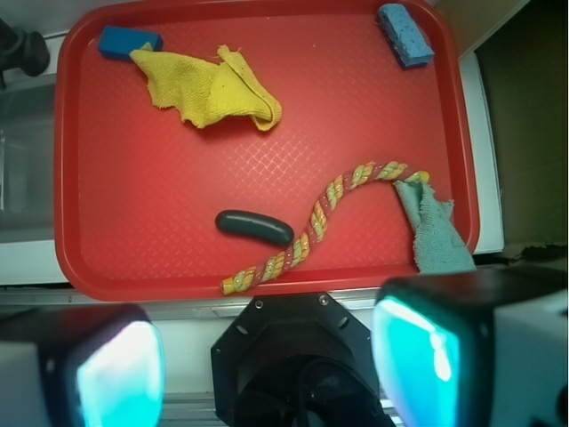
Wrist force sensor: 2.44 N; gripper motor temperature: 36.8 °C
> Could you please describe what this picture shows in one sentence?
A robot gripper is positioned over a red tray holding a yellow cloth, a pale teal cloth, a twisted multicoloured rope, a dark rounded object and two blue blocks.
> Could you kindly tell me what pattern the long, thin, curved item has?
It has a twisted, spiralling pattern of coloured strands.
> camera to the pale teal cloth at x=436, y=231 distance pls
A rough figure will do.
292 millimeters
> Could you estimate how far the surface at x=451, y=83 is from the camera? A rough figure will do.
307 millimeters
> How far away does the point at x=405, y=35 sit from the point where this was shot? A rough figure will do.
305 millimeters
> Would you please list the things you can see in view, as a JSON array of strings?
["red tray", "yellow cloth", "pale teal cloth", "twisted multicoloured rope", "dark rounded elongated object", "blue block", "blue rough-looking block", "robot gripper"]
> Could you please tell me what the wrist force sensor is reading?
The wrist force sensor is reading 2.44 N.
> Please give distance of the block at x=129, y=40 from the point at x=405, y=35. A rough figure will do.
304 millimeters
